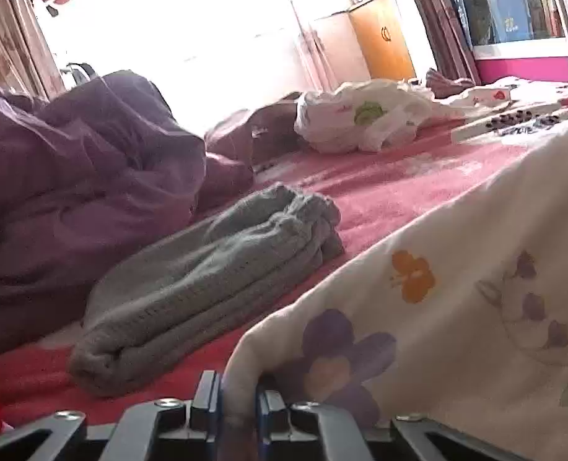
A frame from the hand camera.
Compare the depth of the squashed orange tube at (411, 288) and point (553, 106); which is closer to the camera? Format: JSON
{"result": null}

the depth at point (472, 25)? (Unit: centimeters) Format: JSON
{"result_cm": 188.0}

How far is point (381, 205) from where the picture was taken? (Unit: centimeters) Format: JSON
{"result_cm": 45.8}

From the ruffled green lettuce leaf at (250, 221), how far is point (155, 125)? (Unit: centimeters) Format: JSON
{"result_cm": null}

